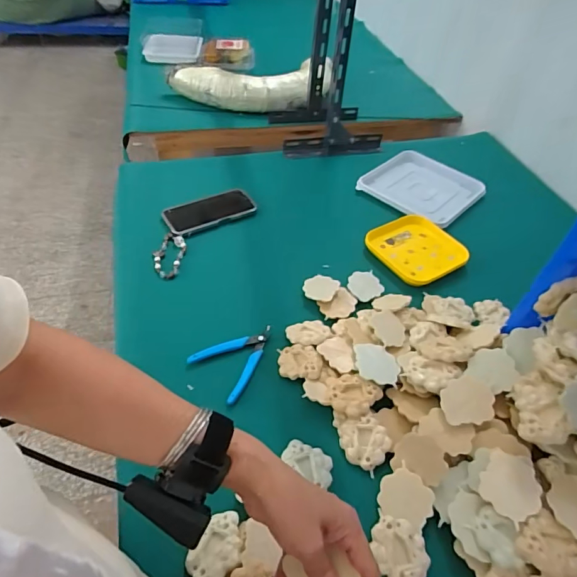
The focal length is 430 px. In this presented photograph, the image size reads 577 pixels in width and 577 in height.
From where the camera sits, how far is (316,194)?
2.840 feet

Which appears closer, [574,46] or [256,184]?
[256,184]

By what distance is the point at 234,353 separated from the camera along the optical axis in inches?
23.76

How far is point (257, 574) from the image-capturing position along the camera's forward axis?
1.291ft

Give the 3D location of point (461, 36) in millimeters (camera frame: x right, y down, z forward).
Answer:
(619, -900, 1535)

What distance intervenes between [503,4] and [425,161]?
0.807m

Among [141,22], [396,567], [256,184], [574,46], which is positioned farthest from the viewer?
[141,22]

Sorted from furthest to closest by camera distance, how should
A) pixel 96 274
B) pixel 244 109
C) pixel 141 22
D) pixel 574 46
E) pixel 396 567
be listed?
pixel 96 274 > pixel 141 22 > pixel 574 46 > pixel 244 109 > pixel 396 567

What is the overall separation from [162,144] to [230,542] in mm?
948

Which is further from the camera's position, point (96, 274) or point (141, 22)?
point (96, 274)

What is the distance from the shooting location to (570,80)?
138.2 centimetres

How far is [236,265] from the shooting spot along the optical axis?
0.729 metres

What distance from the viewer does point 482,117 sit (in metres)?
1.636

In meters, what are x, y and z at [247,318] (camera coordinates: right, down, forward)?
(-0.061, 0.045, 0.646)

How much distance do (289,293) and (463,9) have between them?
1369 millimetres

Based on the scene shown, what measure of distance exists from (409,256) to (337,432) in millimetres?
357

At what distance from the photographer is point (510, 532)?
42.6 centimetres

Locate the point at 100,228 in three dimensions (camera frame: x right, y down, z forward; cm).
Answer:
(-81.3, -26.0, 186.1)

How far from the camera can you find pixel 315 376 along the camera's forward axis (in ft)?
1.863

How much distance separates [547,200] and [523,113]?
74.9cm

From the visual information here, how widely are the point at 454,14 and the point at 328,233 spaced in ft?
3.965

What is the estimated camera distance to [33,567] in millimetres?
157

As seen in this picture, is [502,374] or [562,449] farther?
[502,374]
